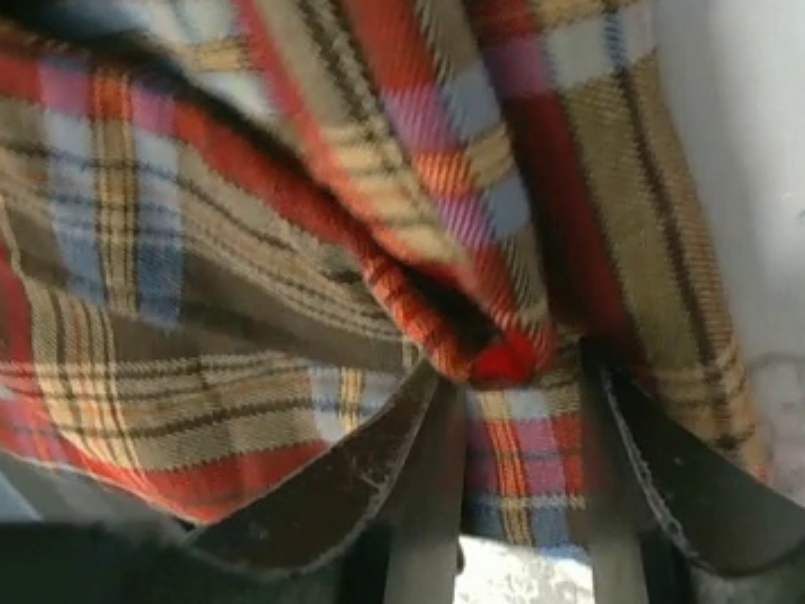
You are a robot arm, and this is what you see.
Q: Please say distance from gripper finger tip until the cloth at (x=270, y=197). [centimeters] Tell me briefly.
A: The cloth at (x=270, y=197) lies roughly 4.9 cm from the fingertips.
